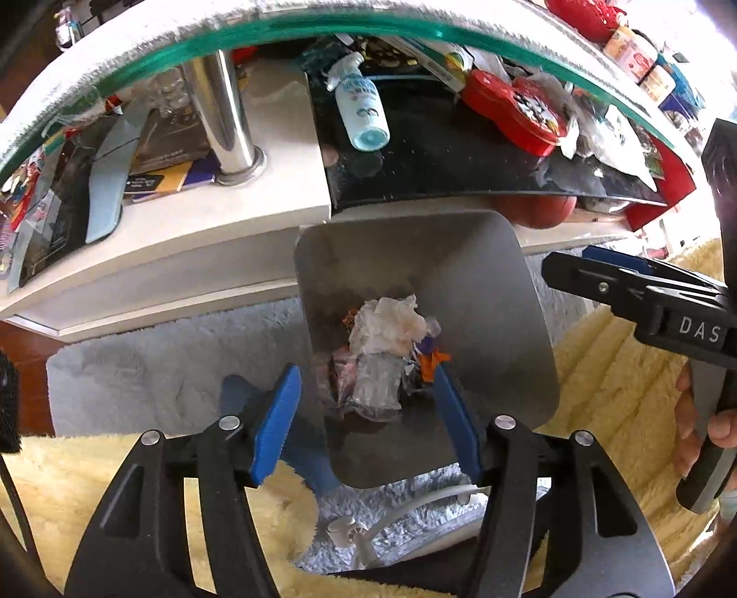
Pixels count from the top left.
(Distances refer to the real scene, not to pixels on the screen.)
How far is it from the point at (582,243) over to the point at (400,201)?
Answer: 550 millimetres
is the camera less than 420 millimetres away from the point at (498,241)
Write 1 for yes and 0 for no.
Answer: 1
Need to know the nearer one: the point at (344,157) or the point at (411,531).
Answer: the point at (344,157)
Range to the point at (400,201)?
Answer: 253 millimetres
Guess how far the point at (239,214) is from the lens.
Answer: 210 millimetres
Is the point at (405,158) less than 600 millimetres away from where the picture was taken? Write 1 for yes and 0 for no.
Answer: 1
